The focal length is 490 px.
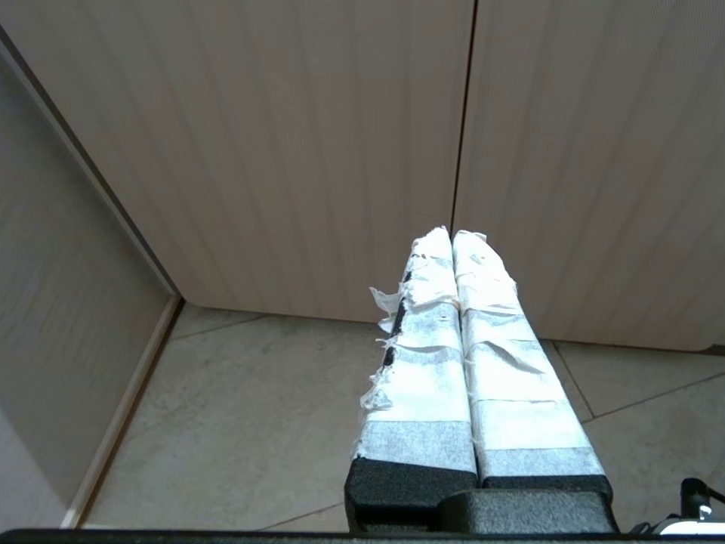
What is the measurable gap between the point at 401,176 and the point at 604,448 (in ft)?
1.691

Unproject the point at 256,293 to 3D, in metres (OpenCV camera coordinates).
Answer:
(-0.164, 0.034, 0.789)

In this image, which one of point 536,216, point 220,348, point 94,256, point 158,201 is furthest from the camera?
point 220,348

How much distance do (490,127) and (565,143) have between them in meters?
0.074

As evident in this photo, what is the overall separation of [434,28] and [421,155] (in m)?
0.133

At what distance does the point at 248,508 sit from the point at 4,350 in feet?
1.169

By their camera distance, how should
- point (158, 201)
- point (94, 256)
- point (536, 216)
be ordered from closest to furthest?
point (536, 216), point (158, 201), point (94, 256)

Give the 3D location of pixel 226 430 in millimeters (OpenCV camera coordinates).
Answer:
(-205, 241, 768)

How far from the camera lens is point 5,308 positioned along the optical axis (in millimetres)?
569

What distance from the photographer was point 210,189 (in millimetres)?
599

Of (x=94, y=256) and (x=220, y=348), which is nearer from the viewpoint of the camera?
(x=94, y=256)

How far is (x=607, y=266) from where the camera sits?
1.955ft

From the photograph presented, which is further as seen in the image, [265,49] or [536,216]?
[536,216]

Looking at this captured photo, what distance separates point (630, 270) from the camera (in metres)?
0.596

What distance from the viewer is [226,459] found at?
0.740m

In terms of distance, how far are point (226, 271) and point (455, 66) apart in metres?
0.463

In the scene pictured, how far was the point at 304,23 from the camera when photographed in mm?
411

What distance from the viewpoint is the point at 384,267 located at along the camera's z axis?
67.7 cm

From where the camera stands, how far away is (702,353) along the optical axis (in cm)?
77.6

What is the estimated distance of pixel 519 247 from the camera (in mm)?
597

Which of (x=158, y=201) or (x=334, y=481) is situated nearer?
(x=158, y=201)

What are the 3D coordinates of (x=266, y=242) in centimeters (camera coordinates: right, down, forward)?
(-12.5, -3.9, 67.2)

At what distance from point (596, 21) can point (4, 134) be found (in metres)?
0.574
